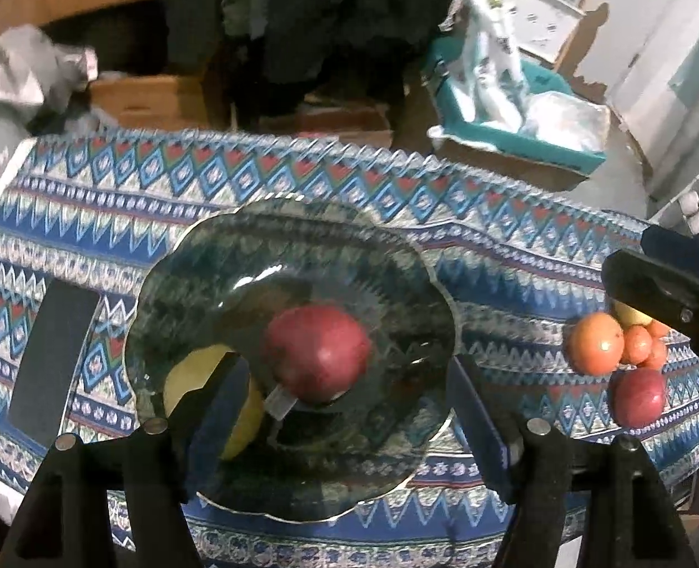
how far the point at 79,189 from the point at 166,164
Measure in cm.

11

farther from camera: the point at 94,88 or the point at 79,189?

point at 94,88

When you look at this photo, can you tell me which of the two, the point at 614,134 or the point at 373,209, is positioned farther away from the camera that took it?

point at 614,134

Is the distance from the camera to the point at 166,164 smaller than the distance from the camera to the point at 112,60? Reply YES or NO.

YES

